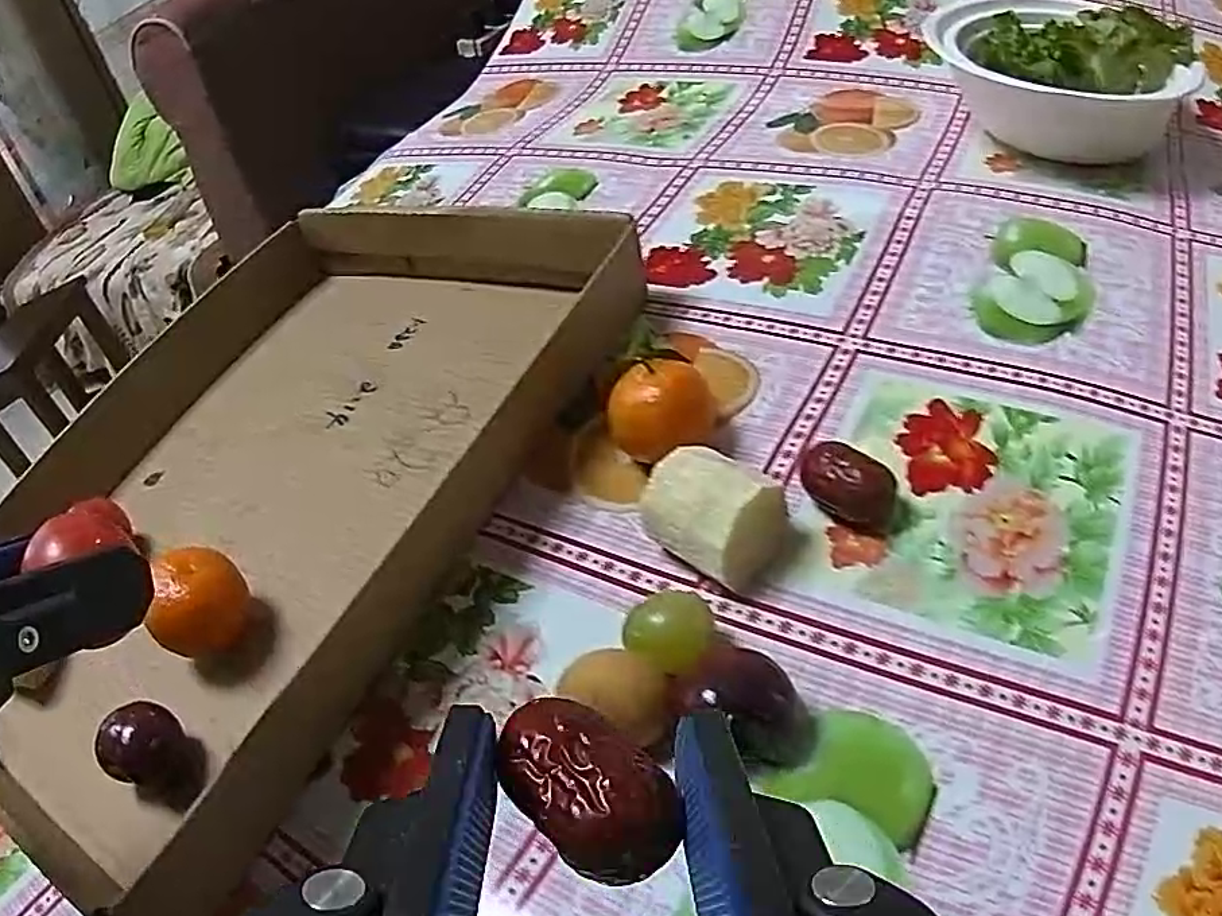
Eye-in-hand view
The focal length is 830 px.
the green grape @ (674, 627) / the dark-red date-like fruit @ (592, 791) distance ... 101 mm.
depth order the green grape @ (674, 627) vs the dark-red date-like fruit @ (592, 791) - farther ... The green grape.
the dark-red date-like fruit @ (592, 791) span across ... 17 mm.
